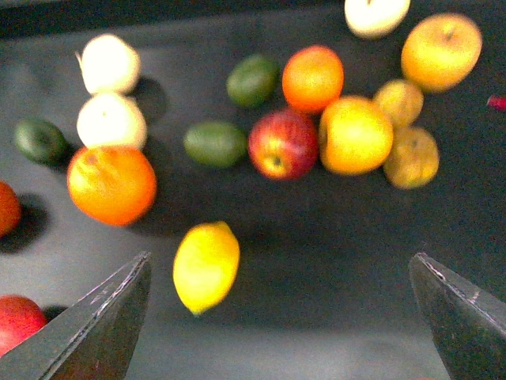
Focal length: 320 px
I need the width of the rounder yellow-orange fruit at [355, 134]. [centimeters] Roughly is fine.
8

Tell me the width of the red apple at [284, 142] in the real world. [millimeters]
79

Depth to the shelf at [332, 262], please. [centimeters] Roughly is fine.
34

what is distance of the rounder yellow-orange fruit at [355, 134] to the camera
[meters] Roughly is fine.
0.34

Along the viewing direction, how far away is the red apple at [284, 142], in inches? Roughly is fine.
14

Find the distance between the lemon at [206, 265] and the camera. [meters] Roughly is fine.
0.30

